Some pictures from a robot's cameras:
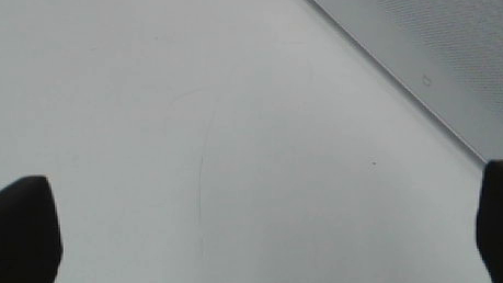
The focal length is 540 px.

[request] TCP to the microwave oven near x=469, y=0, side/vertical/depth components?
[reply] Right by 131mm, up by 6mm, forward by 244mm
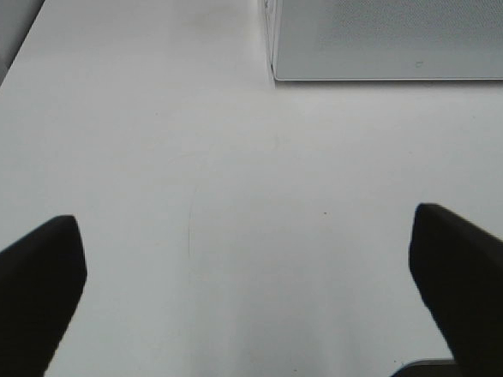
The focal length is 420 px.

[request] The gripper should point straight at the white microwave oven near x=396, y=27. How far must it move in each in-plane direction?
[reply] Right by 174mm, up by 34mm
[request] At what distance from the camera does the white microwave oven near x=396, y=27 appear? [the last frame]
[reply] About 485mm
